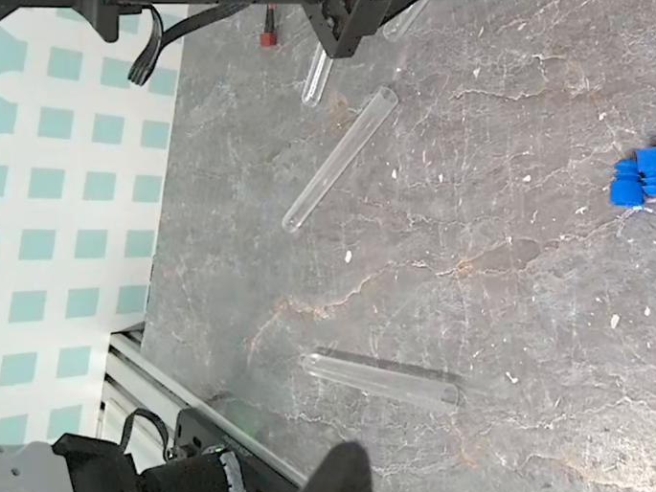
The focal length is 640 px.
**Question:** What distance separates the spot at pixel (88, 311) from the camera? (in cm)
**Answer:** Estimated at 84.6 centimetres.

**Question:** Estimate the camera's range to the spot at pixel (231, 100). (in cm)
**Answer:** The spot at pixel (231, 100) sits about 65.7 centimetres away.

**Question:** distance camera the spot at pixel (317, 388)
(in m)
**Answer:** Roughly 0.520 metres from the viewpoint.

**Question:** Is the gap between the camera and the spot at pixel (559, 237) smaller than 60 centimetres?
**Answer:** Yes.

